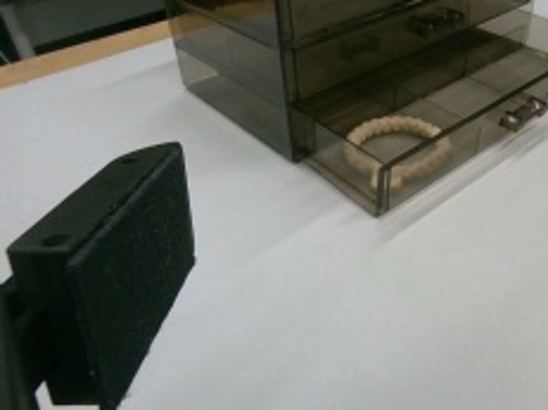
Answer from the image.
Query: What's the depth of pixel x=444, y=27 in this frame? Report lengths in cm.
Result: Around 31.6 cm.
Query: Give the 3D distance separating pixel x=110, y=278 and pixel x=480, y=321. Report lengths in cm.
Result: Around 16.8 cm.
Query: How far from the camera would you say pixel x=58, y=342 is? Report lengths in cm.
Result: Around 7.5 cm.
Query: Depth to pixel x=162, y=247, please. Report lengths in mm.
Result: Around 94 mm.
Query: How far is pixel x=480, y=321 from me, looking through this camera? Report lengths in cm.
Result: Around 20.1 cm.
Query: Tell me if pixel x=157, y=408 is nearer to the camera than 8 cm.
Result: No.
